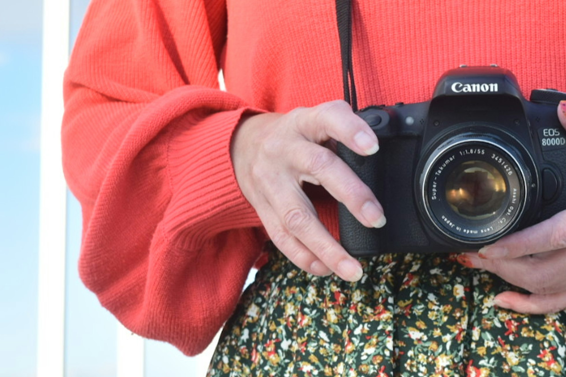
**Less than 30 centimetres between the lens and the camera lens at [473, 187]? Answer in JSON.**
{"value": false}

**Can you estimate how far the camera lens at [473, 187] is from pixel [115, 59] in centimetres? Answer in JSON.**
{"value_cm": 30.2}

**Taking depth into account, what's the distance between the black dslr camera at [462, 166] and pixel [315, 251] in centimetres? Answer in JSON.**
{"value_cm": 9.0}

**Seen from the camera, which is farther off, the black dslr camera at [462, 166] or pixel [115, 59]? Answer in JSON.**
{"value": "pixel [115, 59]"}

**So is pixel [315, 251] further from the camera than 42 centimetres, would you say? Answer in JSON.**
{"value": true}

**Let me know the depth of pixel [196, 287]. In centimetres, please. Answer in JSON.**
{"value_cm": 77.6}

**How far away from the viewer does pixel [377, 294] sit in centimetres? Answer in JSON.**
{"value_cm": 71.1}

